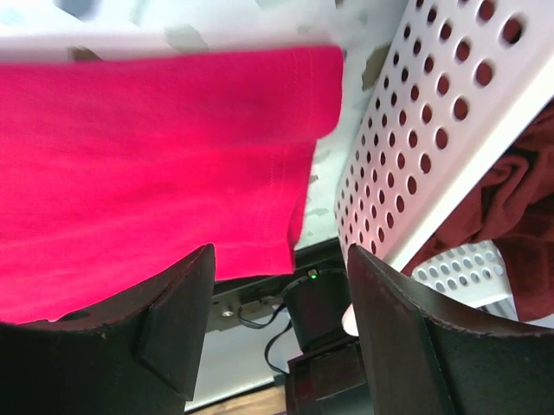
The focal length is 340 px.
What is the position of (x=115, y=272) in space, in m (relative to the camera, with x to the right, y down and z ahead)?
(-0.116, 0.041, 0.232)

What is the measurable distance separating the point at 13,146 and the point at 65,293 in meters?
0.14

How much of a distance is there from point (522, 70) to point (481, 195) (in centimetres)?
16.4

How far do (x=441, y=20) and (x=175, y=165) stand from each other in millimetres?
128

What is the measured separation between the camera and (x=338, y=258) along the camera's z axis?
12.34 inches

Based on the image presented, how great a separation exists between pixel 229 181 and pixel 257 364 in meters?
0.45

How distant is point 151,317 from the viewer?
0.257ft

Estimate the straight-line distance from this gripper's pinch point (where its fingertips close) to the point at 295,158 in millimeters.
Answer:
63

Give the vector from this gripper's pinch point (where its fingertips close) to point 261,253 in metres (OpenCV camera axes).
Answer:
(-0.015, 0.013, 0.106)

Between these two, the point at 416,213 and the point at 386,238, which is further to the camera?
the point at 386,238

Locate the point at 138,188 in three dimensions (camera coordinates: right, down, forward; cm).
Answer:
(-7.7, -1.3, 17.9)

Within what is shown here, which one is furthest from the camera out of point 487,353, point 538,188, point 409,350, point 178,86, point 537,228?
point 537,228

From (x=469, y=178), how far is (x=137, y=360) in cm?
10.0

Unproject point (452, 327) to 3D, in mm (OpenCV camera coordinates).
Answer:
(31, 21, 62)

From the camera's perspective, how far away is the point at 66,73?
4.75 inches

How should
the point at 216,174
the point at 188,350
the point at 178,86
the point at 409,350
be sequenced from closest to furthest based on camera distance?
the point at 409,350
the point at 188,350
the point at 178,86
the point at 216,174

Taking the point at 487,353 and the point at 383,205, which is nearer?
the point at 487,353

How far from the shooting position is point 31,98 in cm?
12.2

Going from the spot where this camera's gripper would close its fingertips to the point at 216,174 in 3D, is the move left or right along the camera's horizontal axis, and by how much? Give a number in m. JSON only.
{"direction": "left", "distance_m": 0.035}

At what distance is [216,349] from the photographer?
1.435 ft

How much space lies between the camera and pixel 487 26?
0.09 meters

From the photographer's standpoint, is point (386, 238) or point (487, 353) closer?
point (487, 353)

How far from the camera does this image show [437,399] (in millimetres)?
68

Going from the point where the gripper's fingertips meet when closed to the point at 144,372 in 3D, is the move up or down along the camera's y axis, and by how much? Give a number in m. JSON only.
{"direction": "down", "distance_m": 0.018}

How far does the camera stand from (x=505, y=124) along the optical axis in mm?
85

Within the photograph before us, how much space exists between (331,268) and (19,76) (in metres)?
0.26

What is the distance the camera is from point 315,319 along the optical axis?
282 millimetres
